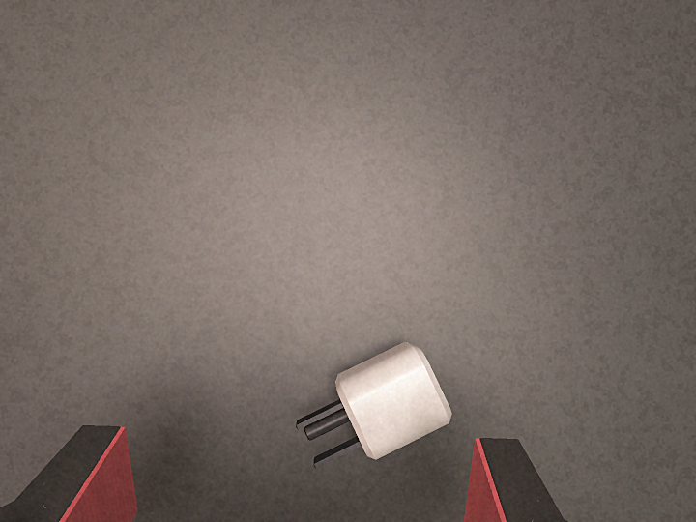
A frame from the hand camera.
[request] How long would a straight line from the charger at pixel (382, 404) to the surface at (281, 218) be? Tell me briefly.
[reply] Estimated: 0.071 meters.
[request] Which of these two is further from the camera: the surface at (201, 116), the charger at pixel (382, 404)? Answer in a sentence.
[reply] The surface at (201, 116) is the farther one.
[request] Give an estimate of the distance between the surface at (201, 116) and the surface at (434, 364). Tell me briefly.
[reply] Best guess: 0.119 meters.
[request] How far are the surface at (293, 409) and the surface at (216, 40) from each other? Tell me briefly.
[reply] ~0.132 meters
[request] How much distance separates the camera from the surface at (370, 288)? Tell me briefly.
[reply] Somewhere near 0.182 meters.
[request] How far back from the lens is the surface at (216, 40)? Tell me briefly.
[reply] Looks like 0.184 meters.
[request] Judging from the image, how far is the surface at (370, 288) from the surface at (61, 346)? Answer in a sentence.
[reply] The distance is about 0.106 meters.
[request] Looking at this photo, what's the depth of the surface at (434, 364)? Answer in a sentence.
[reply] The depth is 0.182 meters.
